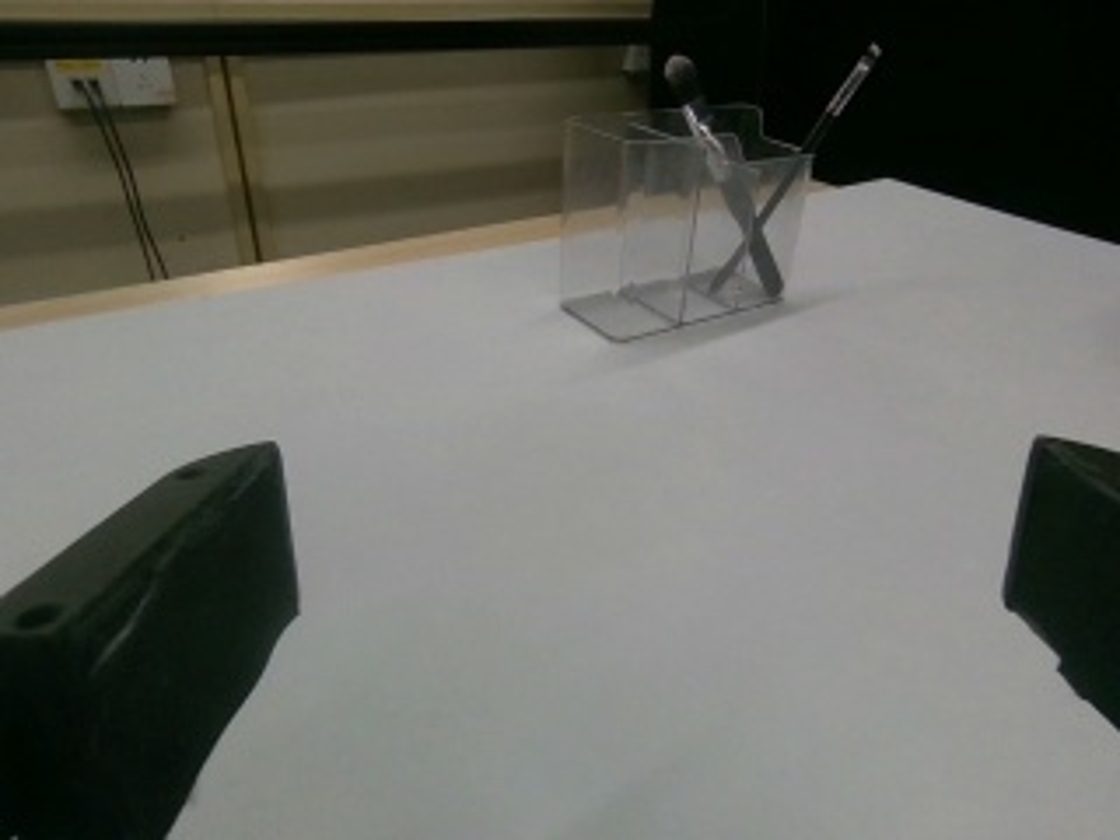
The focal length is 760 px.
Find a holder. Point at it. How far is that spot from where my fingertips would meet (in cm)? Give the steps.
Where the fingertips would meet: at (639, 471), depth ≈ 11.4 cm
Holder: at (673, 250), depth ≈ 37.9 cm
Forward = object depth - fingertip depth = 37.9 - 11.4 = 26.5 cm
Right of the fingertips ≈ 3.9 cm
Down from the fingertips ≈ -9.3 cm
Total distance = √(forward² + right² + down²) = √(26.5² + 3.9² + (-9.3)²) = 28.4 cm
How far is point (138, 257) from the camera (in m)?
1.33
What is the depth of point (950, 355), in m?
0.40
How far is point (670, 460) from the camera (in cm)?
30.4
